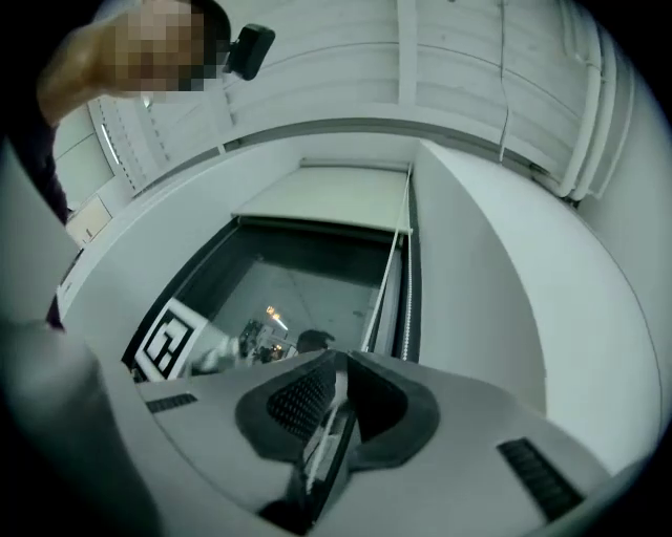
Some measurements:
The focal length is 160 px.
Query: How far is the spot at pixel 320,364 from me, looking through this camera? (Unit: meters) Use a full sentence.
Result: The spot at pixel 320,364 has a depth from the camera of 0.084 m.
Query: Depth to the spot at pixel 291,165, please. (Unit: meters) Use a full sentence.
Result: The z-distance from the camera to the spot at pixel 291,165 is 0.908 m.
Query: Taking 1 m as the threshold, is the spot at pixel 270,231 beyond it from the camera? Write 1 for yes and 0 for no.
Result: 0
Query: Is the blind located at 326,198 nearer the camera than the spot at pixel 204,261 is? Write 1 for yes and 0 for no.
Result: 0
